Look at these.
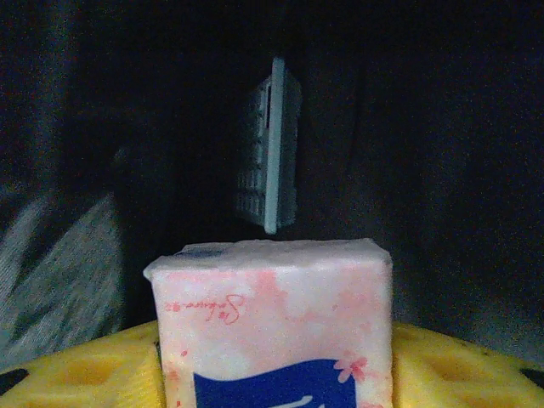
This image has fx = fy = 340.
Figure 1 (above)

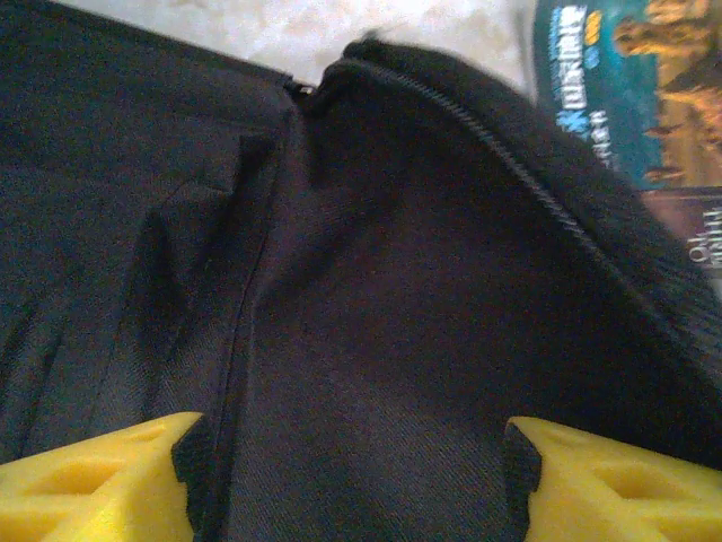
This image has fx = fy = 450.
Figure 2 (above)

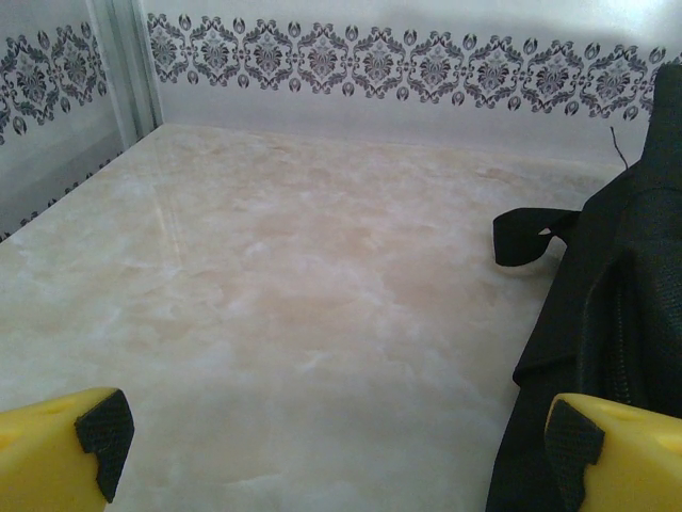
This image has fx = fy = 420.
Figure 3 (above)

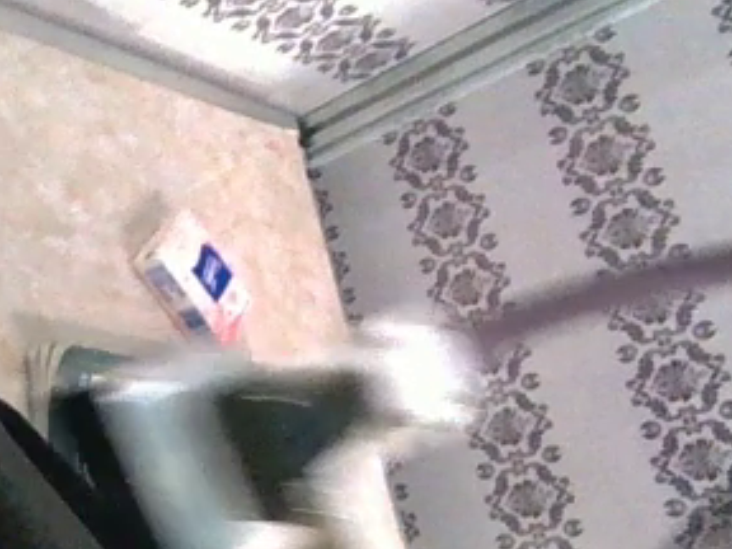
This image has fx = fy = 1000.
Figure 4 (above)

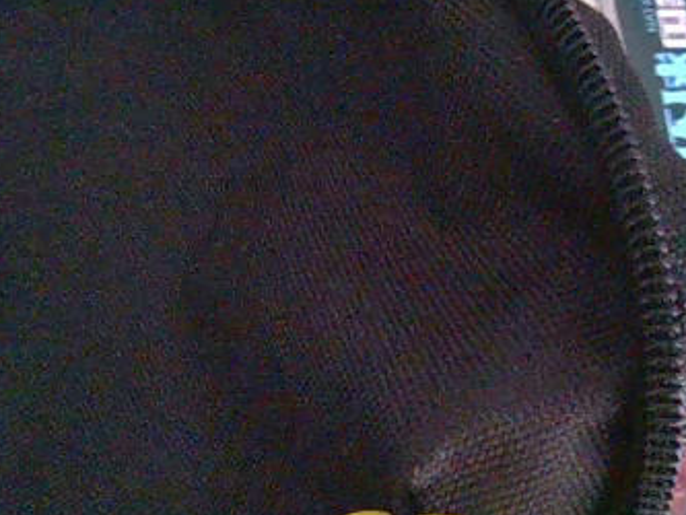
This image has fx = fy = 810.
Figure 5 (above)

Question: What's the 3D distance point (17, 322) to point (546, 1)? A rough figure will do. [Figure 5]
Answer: roughly 14 cm

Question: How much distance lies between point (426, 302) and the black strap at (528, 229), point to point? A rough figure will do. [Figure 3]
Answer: 8 cm or so.

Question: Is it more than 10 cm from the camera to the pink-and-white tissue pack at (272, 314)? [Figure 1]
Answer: no

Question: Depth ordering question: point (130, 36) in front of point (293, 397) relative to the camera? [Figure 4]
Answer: no

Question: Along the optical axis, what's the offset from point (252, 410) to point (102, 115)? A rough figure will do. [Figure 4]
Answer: 47 cm farther.

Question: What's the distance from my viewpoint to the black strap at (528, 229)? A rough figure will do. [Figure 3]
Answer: About 27 cm from the camera.

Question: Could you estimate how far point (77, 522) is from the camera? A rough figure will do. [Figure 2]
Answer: Roughly 6 cm from the viewpoint.

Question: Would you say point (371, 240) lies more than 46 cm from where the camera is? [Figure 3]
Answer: no

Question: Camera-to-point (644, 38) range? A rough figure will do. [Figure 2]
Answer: 36 cm.

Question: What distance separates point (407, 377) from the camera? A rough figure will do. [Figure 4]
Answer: Estimated at 16 cm.

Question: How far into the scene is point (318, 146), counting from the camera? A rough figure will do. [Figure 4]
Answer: Somewhere near 92 cm.

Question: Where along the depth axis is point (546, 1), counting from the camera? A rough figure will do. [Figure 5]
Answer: Looks like 10 cm.

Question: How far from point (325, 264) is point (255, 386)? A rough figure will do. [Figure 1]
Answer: About 3 cm.

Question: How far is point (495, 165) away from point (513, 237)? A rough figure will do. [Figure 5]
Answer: The distance is about 1 cm.

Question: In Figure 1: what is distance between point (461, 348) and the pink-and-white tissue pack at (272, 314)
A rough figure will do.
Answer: The distance is about 4 cm.

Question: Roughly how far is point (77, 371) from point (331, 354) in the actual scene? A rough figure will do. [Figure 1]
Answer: Just about 5 cm.

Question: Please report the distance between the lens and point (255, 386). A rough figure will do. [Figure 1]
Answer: Estimated at 7 cm.

